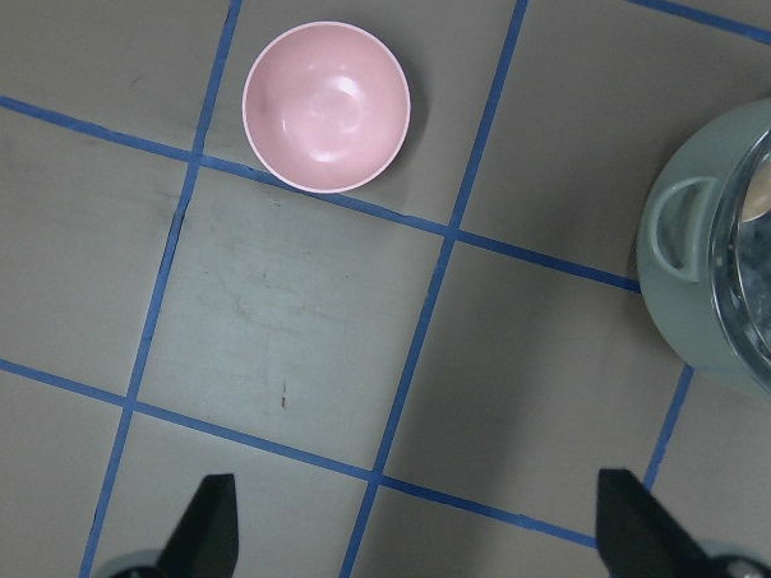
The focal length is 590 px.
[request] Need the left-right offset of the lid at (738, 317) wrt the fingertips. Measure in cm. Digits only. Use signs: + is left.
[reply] -24.1
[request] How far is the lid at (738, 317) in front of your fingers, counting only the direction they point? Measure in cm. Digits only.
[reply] 24.1
